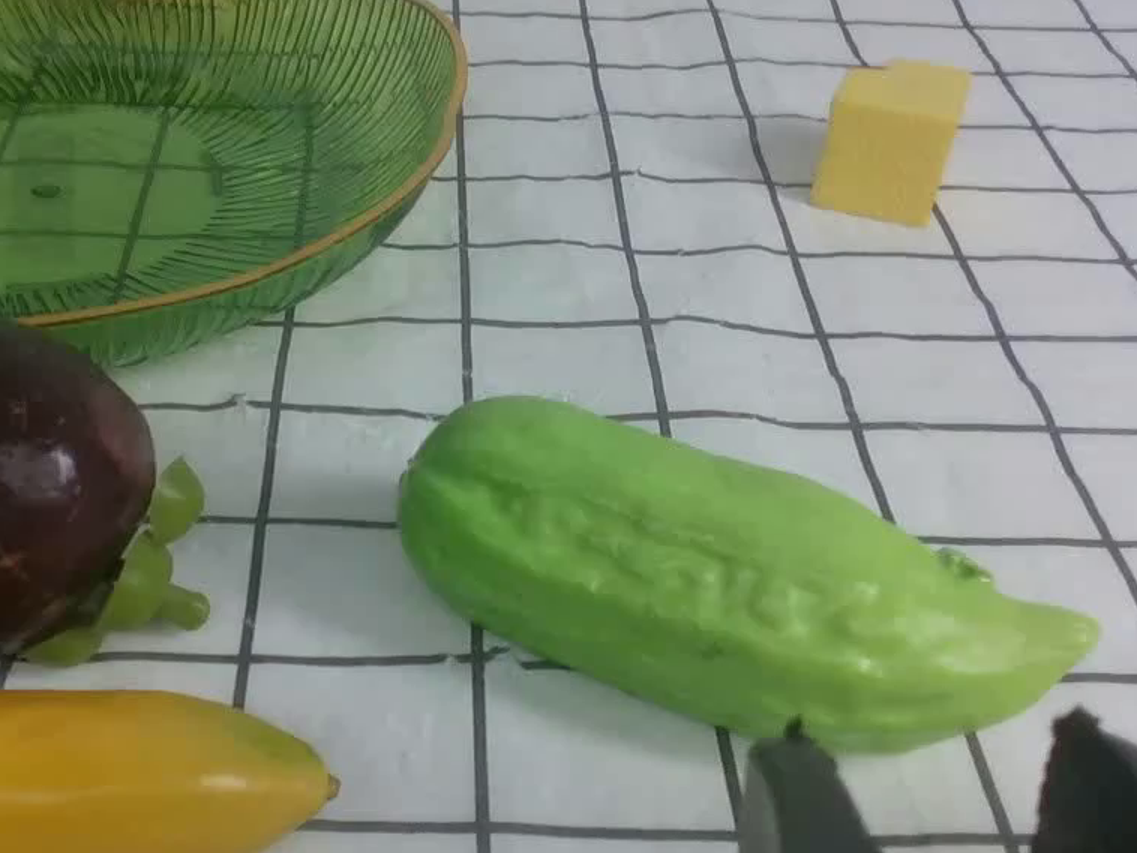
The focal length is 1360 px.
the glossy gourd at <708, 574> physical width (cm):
5
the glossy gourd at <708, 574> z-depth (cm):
24
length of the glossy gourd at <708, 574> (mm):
123
